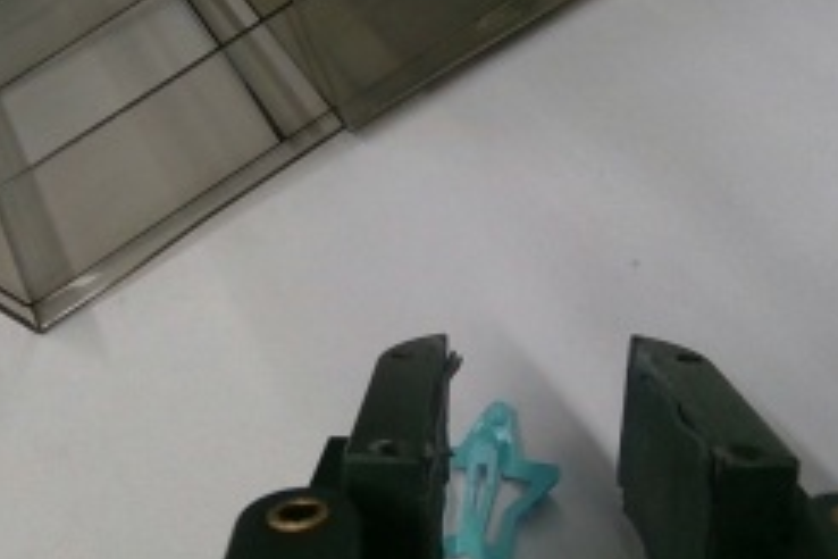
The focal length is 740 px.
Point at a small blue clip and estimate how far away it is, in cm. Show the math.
Pixel: (492, 461)
Opposite edges: (453, 558), (519, 443)
Apparent span = sqrt((519 - 453)^2 + (558 - 443)^2) = 133 px
Real span: about 2.1 cm
Distance from the camera = focal length * real span / apparent span = 740 * 2.1 / 133 = 11.7 cm
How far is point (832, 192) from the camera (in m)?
0.13
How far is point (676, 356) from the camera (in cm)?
8.3
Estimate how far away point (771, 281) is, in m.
0.13
